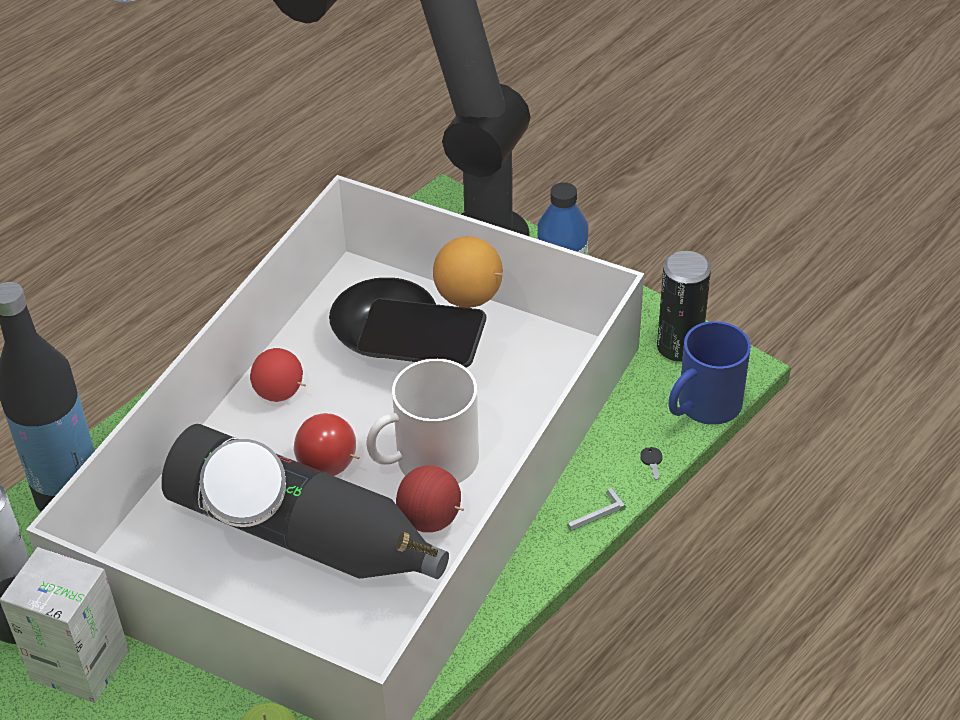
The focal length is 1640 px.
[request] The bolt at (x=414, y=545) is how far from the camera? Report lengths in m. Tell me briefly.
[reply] 1.63 meters.
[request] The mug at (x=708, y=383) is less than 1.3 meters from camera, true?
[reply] no
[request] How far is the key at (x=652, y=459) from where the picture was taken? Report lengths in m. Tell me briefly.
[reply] I'd say 1.80 meters.
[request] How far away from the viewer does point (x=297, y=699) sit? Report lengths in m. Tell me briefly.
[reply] 1.57 meters, roughly.
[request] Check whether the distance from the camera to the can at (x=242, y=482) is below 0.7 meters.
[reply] no
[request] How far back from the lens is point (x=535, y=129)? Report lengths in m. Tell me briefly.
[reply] 3.25 meters from the camera.
